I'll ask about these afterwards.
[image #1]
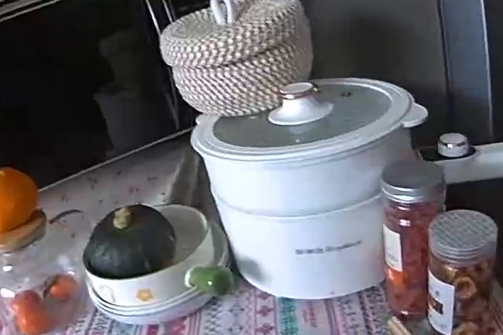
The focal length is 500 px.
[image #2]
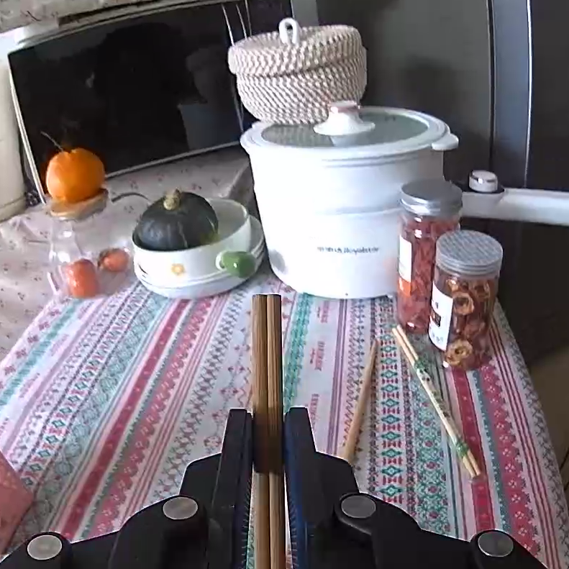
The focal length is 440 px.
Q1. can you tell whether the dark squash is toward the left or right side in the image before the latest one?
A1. left

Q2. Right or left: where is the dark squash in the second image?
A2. left

